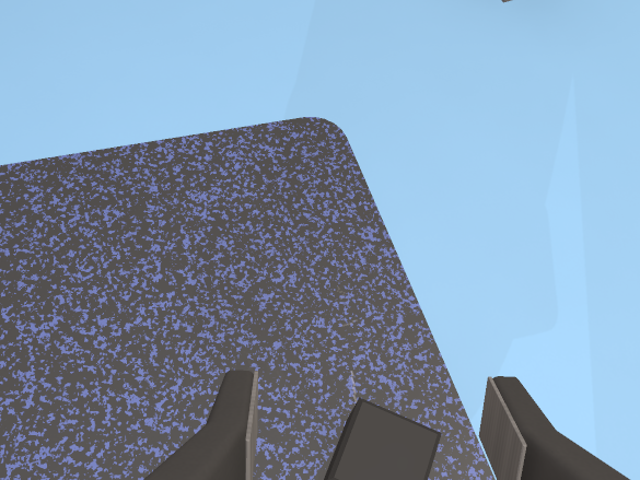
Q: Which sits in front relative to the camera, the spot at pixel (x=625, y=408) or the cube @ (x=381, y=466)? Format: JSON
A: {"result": "cube @ (x=381, y=466)"}
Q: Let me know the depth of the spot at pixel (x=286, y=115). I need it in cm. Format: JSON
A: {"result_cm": 22.9}
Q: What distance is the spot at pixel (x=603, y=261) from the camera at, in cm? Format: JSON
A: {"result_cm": 21.2}
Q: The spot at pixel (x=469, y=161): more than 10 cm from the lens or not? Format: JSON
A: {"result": true}
